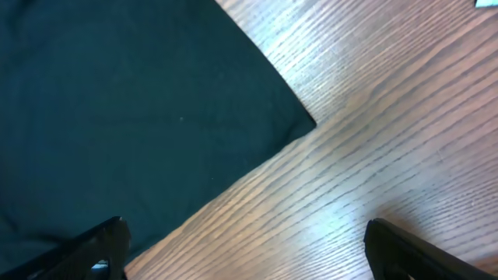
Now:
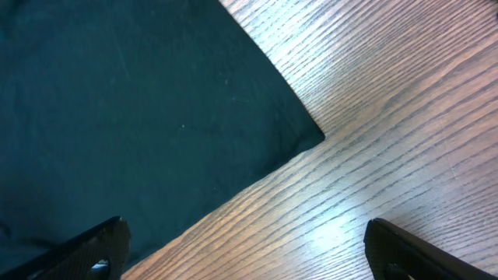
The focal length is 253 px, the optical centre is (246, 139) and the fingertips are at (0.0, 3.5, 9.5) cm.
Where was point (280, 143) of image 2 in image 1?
[274, 132]
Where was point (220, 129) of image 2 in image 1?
[217, 121]
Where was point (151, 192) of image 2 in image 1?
[151, 184]
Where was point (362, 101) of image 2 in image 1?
[351, 89]
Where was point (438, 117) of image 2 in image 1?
[423, 102]
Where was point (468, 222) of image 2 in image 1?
[456, 204]
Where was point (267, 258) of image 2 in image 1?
[264, 246]
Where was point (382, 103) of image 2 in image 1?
[369, 90]
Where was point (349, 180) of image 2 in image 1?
[341, 166]
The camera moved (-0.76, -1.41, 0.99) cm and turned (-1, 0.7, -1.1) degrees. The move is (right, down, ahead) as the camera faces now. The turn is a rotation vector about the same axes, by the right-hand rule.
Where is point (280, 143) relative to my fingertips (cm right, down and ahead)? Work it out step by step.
Match in image 1: (274, 132)
Lens distortion: small
Corrected for the turn = (274, 132) rotated by (1, -0.7, 1.1) degrees = (271, 128)
Parallax in y = 128 - 143 = -15 px
Pixels from centre = 128 - 139 = -11 px
Depth = (focal length · move down - pixels from centre · move ahead) / parallax = (253 · (-1.41) - (-11) · 0.99) / (-15) = (-356.73 - (-10.89)) / (-15) = -345.84 / (-15) = 23.1 cm
Right of the camera = (x - centre x) · depth / focal length = (280 - 246) · 23.1 / 253 = 3.1 cm
Down from the camera = (y - centre y) · depth / focal length = (143 - 139) · 23.1 / 253 = 0.4 cm
Offset = (right, down, depth) - fingertips = (3.1, 0.4, 23.1) - (0.0, 3.5, 9.5) = (3.1, -3.1, 13.6) cm
Is that point where the fingertips would close? no
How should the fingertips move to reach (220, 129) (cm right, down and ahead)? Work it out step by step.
Match in image 1: (217, 121)
Lens distortion: small
Corrected for the turn = (217, 121) rotated by (1, -0.7, 1.1) degrees = (214, 116)
Parallax in y = 116 - 129 = -13 px
Pixels from centre = 116 - 139 = -23 px
Depth = (focal length · move down - pixels from centre · move ahead) / parallax = (253 · (-1.41) - (-23) · 0.99) / (-13) = (-356.73 - (-22.77)) / (-13) = -333.96 / (-13) = 25.7 cm
Right of the camera = (x - centre x) · depth / focal length = (220 - 246) · 25.7 / 253 = -2.6 cm
Down from the camera = (y - centre y) · depth / focal length = (129 - 139) · 25.7 / 253 = -1.0 cm
Offset = (right, down, depth) - fingertips = (-2.6, -1.0, 25.7) - (0.0, 3.5, 9.5) = (-2.6, -4.5, 16.2) cm
Is that point where the fingertips would close? no
